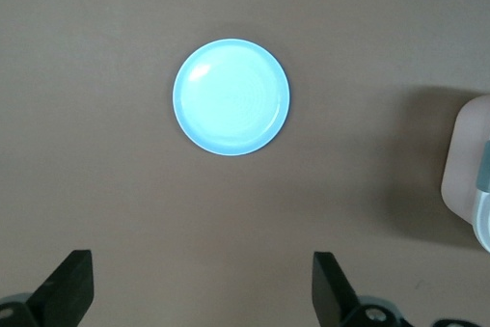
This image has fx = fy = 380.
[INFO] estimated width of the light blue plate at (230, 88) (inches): 7.3
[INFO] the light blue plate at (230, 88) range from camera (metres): 0.607
